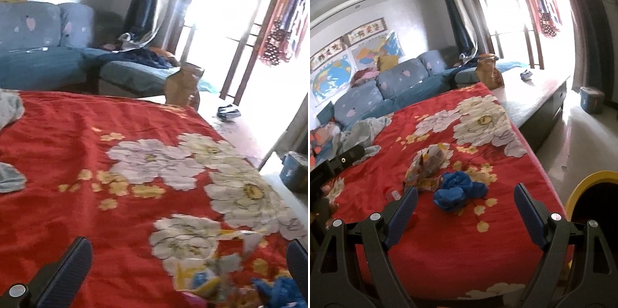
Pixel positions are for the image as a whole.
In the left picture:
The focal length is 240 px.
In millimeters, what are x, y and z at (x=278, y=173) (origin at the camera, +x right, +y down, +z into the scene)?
(1046, 155, 1835)

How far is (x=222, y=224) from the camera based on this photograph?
29.9 centimetres

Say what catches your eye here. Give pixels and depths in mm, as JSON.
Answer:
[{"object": "blue wad", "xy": [288, 305], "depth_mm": 179}]

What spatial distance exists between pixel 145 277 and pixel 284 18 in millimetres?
2923

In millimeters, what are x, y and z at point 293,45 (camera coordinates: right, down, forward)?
(1529, -1294, 2234)

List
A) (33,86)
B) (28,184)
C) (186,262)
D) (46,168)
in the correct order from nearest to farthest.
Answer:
(186,262), (28,184), (46,168), (33,86)

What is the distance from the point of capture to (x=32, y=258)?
0.189 metres

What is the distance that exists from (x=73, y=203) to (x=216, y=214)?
19.1 centimetres

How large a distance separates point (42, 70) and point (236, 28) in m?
1.927

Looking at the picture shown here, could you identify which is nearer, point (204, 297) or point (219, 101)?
point (204, 297)

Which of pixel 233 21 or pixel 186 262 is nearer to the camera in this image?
pixel 186 262

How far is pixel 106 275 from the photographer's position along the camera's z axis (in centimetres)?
20.4

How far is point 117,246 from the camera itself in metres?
0.241

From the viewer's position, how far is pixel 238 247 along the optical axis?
0.205 metres

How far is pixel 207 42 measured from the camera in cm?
247.7

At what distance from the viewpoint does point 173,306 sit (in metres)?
0.186

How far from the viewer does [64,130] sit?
0.429 m

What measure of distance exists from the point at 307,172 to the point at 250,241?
1.681 meters
